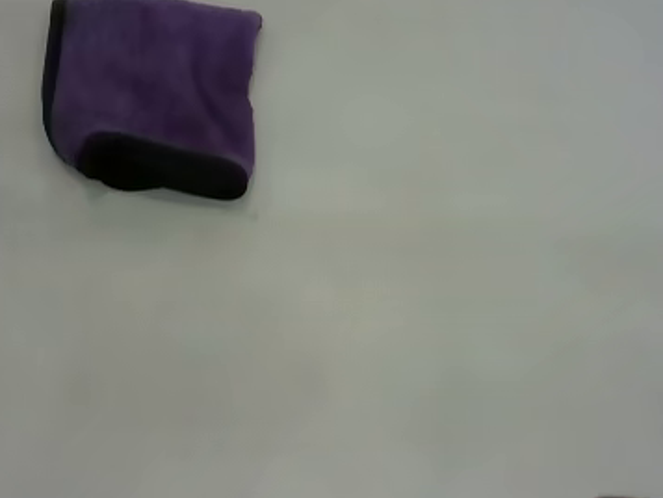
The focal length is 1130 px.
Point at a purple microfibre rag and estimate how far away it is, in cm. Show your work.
Location: (145, 104)
Edges: (42, 83), (249, 103)
Size in pixels = √((249 − 42)² + (103 − 83)²) = 208 px
Physical size ≈ 10.8 cm
Distance = focal length × physical size / size in pixels = 1130 × 10.8 / 208 = 58.7 cm
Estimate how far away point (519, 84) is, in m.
0.596
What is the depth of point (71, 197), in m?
0.560
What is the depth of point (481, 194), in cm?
56.1
